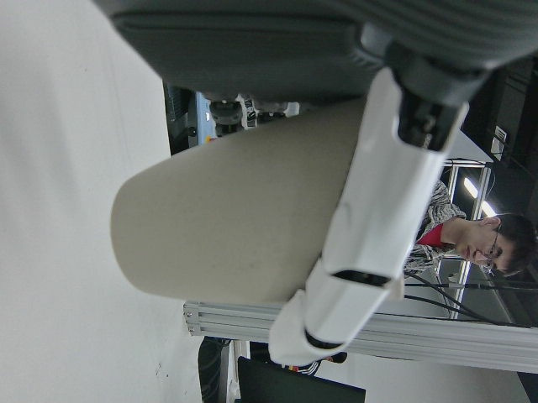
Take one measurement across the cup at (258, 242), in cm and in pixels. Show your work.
Real size ≈ 5.8 cm
Opposite edges: (227, 136), (277, 302)
Size in the image = √((277 − 227)² + (302 − 136)²) = 173 px
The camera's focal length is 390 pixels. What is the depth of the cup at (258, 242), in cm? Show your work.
Depth = focal length × real size ÷ size in the image = 390 × 5.8 ÷ 173 = 13.1 cm
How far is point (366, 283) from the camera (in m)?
0.095
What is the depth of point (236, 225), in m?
0.119
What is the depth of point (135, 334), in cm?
49.4
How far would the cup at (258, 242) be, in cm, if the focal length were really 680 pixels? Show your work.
Depth = focal length × real size ÷ size in the image = 680 × 5.8 ÷ 173 = 22.8 cm
